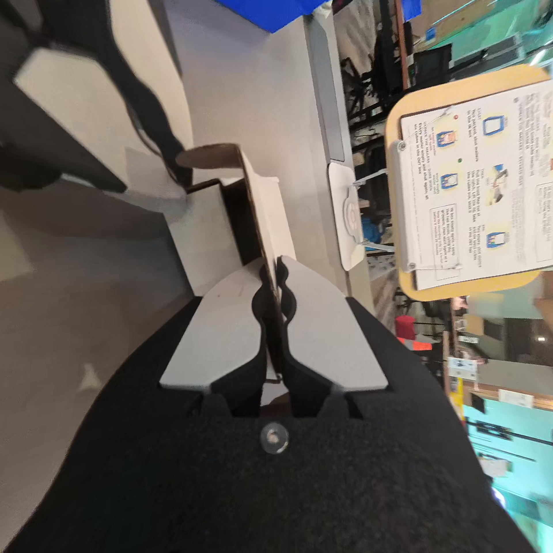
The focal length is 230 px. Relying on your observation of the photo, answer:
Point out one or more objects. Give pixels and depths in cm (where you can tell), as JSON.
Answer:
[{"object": "printed instruction sheet", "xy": [478, 191], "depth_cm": 37.5}, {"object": "lid panel", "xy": [263, 215]}, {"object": "light wooden board", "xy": [448, 86], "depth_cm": 35.0}]

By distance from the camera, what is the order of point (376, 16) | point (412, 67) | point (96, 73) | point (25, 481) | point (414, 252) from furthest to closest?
point (376, 16)
point (412, 67)
point (414, 252)
point (25, 481)
point (96, 73)

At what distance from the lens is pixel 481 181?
14.61 inches

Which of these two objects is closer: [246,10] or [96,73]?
[96,73]

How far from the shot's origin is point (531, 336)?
478.3 cm

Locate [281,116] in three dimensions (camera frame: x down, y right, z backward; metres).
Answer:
(-0.231, 0.008, -0.334)

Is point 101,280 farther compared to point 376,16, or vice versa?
point 376,16

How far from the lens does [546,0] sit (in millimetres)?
3828

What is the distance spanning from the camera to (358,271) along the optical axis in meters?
0.585

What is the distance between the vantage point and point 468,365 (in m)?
2.454

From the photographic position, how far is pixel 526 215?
0.380 meters

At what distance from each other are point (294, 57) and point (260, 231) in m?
0.430

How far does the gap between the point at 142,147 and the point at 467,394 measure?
546.2cm

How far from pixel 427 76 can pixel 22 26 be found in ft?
11.665

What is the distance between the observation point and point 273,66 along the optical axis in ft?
1.056

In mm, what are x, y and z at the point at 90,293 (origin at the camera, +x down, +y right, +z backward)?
(11, -118, -147)

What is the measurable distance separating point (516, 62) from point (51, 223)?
2.057 m

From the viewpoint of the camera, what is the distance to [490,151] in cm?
36.1
